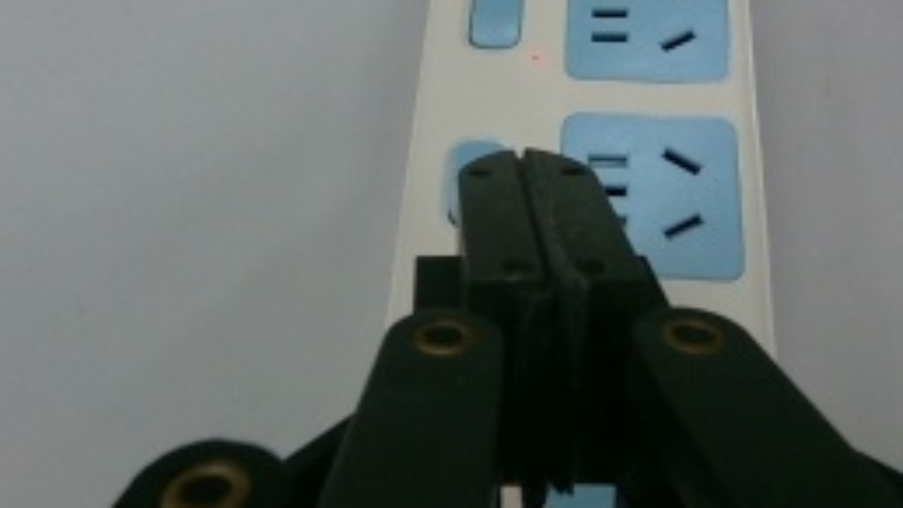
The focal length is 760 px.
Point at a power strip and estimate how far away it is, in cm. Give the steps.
Pixel: (589, 29)
Edges: (420, 78), (755, 103)
Size in the image = √((755 − 420)² + (103 − 78)²) = 336 px
Real size ≈ 7.1 cm
Distance from the camera = focal length × real size ÷ size in the image = 760 × 7.1 ÷ 336 = 16.1 cm
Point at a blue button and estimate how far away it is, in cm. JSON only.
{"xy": [498, 12], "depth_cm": 17.3}
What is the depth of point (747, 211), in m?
0.145
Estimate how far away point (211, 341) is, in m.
0.176
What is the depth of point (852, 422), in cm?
15.3
